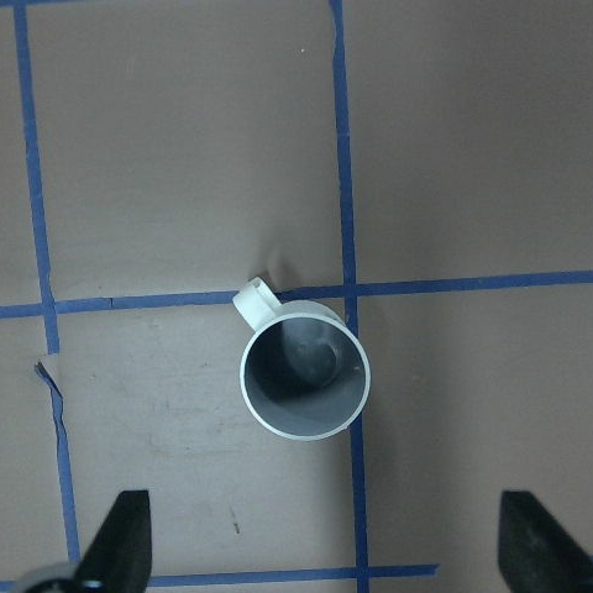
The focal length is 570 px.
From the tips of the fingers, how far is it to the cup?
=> 0.298 meters
